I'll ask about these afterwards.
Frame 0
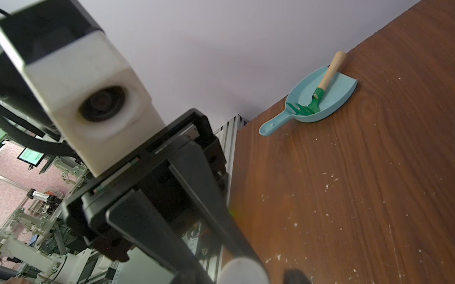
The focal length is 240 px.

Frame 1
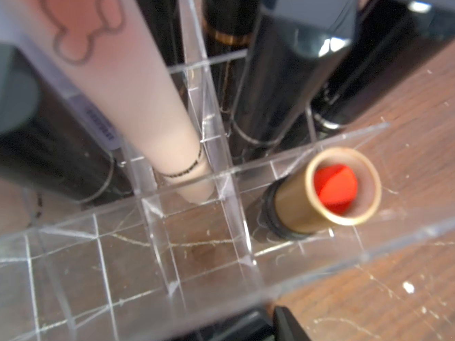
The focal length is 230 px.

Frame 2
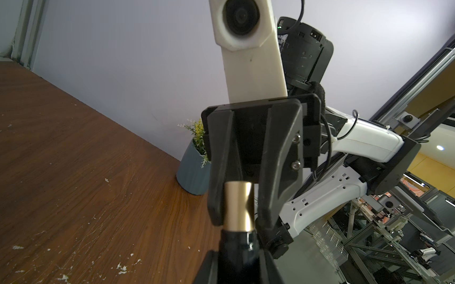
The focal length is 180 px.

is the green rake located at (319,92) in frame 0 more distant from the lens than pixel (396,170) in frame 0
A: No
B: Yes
B: Yes
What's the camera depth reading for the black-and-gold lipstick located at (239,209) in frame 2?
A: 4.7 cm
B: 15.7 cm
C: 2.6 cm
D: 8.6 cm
D: 8.6 cm
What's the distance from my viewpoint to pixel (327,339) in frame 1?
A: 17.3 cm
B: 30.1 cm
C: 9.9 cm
C: 9.9 cm
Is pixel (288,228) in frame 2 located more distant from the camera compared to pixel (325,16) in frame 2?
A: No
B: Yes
A: No
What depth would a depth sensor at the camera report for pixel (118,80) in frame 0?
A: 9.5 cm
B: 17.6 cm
A: 9.5 cm
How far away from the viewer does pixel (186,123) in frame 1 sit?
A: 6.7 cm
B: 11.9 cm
A: 6.7 cm
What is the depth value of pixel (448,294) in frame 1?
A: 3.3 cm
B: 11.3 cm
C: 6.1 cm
B: 11.3 cm
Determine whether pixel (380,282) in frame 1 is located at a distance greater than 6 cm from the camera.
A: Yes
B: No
A: Yes
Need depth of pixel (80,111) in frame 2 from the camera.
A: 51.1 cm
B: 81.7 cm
A: 51.1 cm
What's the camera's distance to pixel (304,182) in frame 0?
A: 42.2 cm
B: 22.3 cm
A: 42.2 cm
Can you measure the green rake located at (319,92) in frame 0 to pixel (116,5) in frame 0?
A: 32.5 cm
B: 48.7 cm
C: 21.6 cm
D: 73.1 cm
B: 48.7 cm
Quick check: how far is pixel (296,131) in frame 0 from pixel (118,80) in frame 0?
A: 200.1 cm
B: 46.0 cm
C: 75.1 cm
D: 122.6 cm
B: 46.0 cm
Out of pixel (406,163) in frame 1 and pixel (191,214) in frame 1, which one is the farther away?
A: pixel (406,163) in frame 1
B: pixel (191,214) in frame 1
A: pixel (406,163) in frame 1
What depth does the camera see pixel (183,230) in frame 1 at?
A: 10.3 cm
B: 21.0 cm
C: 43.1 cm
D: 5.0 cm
A: 10.3 cm
